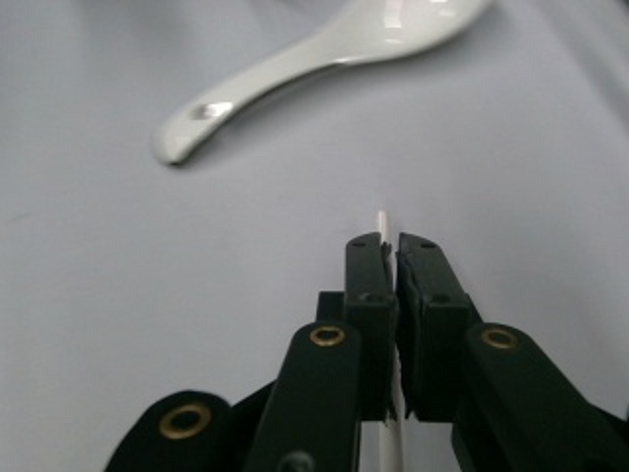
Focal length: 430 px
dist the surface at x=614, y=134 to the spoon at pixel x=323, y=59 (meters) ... 0.102
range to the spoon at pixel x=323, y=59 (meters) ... 0.147
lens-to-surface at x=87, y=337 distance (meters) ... 0.129
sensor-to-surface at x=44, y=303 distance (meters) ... 0.134
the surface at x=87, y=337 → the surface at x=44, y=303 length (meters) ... 0.019
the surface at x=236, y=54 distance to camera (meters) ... 0.167
